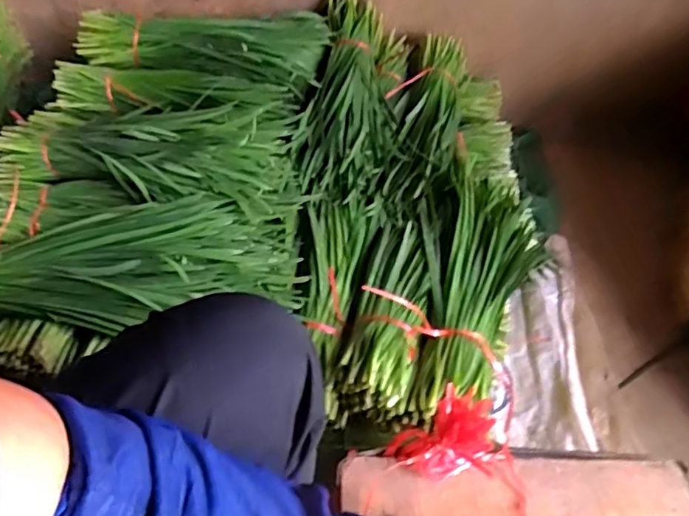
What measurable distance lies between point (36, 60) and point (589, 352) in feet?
4.144

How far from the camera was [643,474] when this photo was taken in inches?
23.05

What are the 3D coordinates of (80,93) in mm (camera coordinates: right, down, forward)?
(-436, -273, 938)

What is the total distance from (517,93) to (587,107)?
16.1cm

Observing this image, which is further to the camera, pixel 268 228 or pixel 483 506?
pixel 268 228

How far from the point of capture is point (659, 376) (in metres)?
0.942

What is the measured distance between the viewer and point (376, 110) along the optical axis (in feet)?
3.073

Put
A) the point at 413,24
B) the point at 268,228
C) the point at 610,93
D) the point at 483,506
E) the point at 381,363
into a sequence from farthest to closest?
the point at 610,93 → the point at 413,24 → the point at 268,228 → the point at 381,363 → the point at 483,506

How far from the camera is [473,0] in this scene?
1.063m

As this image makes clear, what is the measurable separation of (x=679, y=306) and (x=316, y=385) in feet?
2.629

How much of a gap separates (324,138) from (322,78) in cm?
13.3

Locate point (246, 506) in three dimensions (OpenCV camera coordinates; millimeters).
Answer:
(-55, 138, 315)

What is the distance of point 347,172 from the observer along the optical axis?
873 mm

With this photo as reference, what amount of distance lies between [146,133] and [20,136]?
238mm

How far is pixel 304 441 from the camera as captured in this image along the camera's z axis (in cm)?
42.7

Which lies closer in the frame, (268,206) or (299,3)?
(268,206)

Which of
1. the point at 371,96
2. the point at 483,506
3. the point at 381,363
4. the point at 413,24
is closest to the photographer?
the point at 483,506

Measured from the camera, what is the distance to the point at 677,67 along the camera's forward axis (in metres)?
1.130

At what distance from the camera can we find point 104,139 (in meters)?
0.794

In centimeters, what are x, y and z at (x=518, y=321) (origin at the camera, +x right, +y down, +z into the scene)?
(30.3, 10.9, 98.7)

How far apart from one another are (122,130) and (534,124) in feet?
2.894

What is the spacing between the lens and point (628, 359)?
961 millimetres

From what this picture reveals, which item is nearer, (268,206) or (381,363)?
(381,363)
